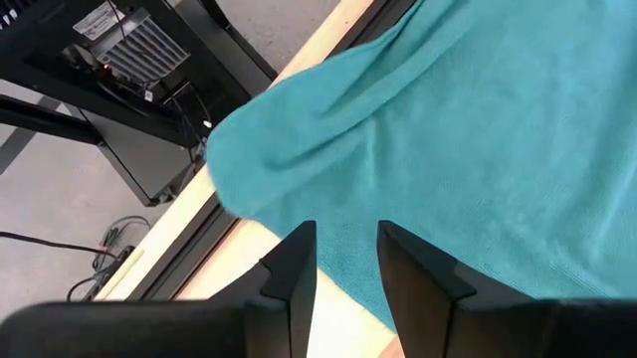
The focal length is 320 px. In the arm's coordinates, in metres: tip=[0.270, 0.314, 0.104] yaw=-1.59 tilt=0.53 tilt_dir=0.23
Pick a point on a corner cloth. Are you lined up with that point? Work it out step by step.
Corner cloth: pixel (250, 160)
Spot straight below the gripper: (359, 236)
Gap right in the image ≈ -0.071 m
Gap up in the image ≈ 0.051 m
Image right, in the arm's axes = (cos(yaw), sin(yaw)) = (cos(-1.59), sin(-1.59)) = (-0.019, -1.000)
Image up, in the arm's axes = (-sin(yaw), cos(yaw)) = (1.000, -0.019)
Move = gap right × image right + gap up × image up = -0.071 × (-0.019, -1.000) + 0.051 × (1.000, -0.019) = (0.052, 0.070) m
New position = tip + move = (0.270, 0.314) + (0.052, 0.070) = (0.322, 0.384) m
Length of the move = √(0.052² + 0.070²) = 0.087 m
Lined up (within 0.02 m)? 0.087 ≥ 0.02, so no
